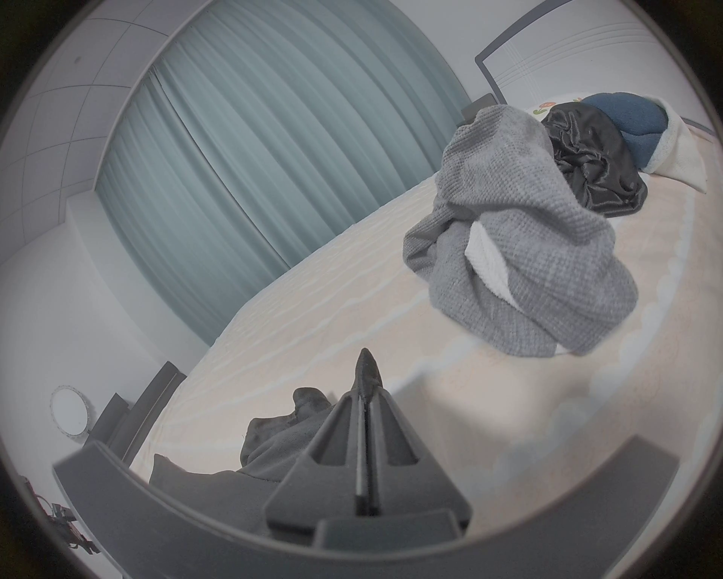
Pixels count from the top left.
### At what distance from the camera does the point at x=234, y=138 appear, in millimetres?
The camera is 949 mm from the point at x=234, y=138.

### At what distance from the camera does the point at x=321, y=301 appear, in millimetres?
The camera is 347 mm from the point at x=321, y=301.

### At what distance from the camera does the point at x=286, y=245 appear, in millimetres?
The camera is 1321 mm from the point at x=286, y=245.

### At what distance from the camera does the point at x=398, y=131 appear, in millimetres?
The camera is 963 mm from the point at x=398, y=131.

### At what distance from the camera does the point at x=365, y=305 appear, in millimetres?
The camera is 245 mm from the point at x=365, y=305.

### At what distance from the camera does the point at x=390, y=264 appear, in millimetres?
The camera is 297 mm from the point at x=390, y=264.

